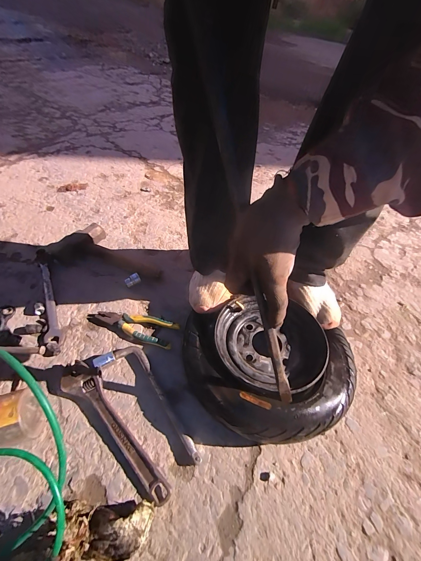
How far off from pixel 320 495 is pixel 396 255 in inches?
26.37

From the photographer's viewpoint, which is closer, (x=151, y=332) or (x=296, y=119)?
(x=151, y=332)

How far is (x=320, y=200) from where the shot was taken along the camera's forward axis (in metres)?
0.25

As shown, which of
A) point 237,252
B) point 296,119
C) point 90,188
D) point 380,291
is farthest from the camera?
point 296,119

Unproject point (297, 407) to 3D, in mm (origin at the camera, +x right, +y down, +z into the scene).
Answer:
(136, 199, 400)

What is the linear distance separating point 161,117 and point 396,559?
1.76m

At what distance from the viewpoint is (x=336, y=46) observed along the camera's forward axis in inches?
70.74

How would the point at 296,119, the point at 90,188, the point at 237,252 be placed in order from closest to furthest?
the point at 237,252, the point at 90,188, the point at 296,119

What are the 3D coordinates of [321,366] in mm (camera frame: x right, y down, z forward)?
(204, 159, 473)

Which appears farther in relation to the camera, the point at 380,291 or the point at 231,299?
the point at 380,291

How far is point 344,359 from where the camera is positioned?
48.6cm

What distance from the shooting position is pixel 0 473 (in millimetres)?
407

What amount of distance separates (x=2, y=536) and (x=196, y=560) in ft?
0.90

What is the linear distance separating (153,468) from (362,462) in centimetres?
35.1

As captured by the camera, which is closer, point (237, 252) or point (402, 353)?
point (237, 252)

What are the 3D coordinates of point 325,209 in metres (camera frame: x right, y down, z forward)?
(0.114, -0.070, 0.255)

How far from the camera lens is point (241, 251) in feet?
0.90

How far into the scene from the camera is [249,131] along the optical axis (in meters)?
0.43

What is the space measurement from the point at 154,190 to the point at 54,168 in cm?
44.0

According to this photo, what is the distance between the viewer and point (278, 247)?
0.876ft

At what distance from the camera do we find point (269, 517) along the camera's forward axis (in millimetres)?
385

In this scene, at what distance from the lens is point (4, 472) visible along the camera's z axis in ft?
1.34

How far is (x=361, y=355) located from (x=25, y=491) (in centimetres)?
66.0
